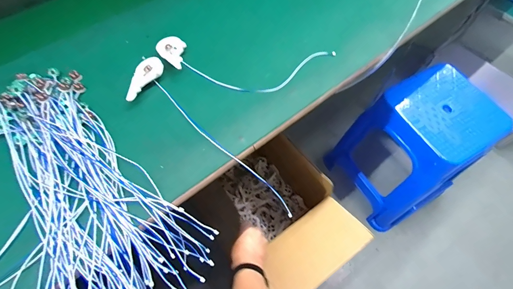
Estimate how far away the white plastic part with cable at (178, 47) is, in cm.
51.9
